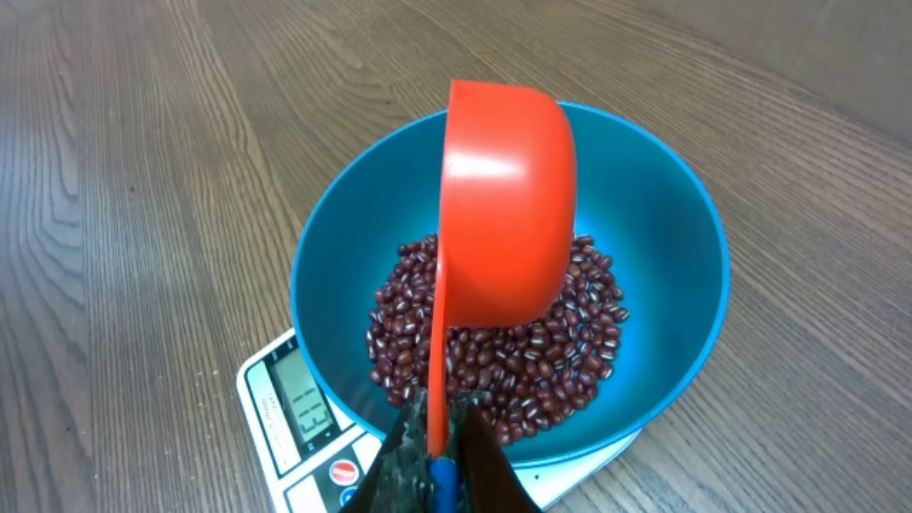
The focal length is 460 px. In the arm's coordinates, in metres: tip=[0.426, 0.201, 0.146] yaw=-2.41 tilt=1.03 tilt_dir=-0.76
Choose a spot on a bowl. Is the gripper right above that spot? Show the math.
Bowl: at (647, 213)
Going straight down, the gripper lands at: (490, 505)
Gap right in the picture ≈ 0.080 m
Gap up in the picture ≈ 0.111 m
Picture right, in the arm's axes = (cos(yaw), sin(yaw)) = (cos(-2.41), sin(-2.41)) = (-0.744, -0.668)
Picture up, in the arm's axes = (-sin(yaw), cos(yaw)) = (0.668, -0.744)
Move = gap right × picture right + gap up × picture up = 0.080 × (-0.744, -0.668) + 0.111 × (0.668, -0.744) = (0.015, -0.136) m
Target = tip + move = (0.426, 0.201) + (0.015, -0.136) = (0.441, 0.065) m
Length of the move = √(0.015² + (-0.136)²) = 0.137 m
Lined up (within 0.02 m)? 0.137 ≥ 0.02, so no
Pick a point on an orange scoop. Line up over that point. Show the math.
Orange scoop: at (508, 184)
Going straight down, the gripper lands at: (490, 505)
Gap right in the picture ≈ 0.014 m
Gap up in the picture ≈ 0.043 m
Picture right, in the arm's axes = (cos(yaw), sin(yaw)) = (cos(-2.41), sin(-2.41)) = (-0.744, -0.668)
Picture up, in the arm's axes = (-sin(yaw), cos(yaw)) = (0.668, -0.744)
Move = gap right × picture right + gap up × picture up = 0.014 × (-0.744, -0.668) + 0.043 × (0.668, -0.744) = (0.018, -0.041) m
Target = tip + move = (0.426, 0.201) + (0.018, -0.041) = (0.444, 0.160) m
Length of the move = √(0.018² + (-0.041)²) = 0.045 m
Already lined up (within 0.02 m)? 0.045 ≥ 0.02, so no
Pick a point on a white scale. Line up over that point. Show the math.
White scale: at (318, 449)
Going straight down, the gripper lands at: (490, 505)
Gap right in the picture ≈ -0.085 m
Gap up in the picture ≈ 0.024 m
Picture right, in the arm's axes = (cos(yaw), sin(yaw)) = (cos(-2.41), sin(-2.41)) = (-0.744, -0.668)
Picture up, in the arm's axes = (-sin(yaw), cos(yaw)) = (0.668, -0.744)
Move = gap right × picture right + gap up × picture up = -0.085 × (-0.744, -0.668) + 0.024 × (0.668, -0.744) = (0.079, 0.039) m
Target = tip + move = (0.426, 0.201) + (0.079, 0.039) = (0.505, 0.240) m
Length of the move = √(0.079² + 0.039²) = 0.088 m
Already lined up (within 0.02 m)? 0.088 ≥ 0.02, so no
